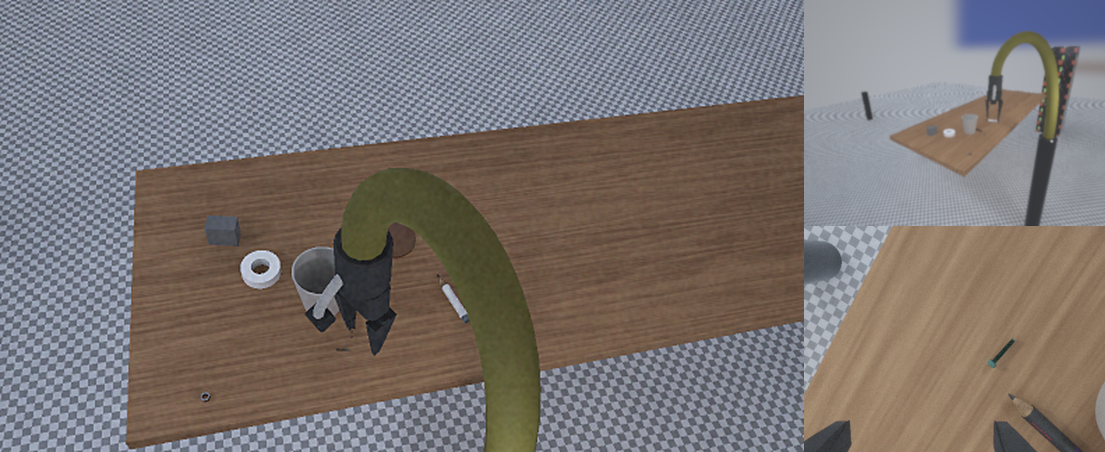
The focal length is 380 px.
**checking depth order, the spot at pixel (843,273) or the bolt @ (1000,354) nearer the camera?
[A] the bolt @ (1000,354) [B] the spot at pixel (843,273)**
A

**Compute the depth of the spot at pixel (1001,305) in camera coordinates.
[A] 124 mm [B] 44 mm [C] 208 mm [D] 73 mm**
C

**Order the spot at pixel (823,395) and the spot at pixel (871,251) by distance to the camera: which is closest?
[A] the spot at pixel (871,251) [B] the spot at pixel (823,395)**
B

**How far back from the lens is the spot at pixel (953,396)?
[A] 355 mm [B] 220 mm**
B

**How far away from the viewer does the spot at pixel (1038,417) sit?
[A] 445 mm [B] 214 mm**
B

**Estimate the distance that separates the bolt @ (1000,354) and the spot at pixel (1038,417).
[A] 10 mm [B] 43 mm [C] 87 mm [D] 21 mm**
B

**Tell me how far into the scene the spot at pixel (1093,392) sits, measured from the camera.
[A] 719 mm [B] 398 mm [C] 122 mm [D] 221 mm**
D

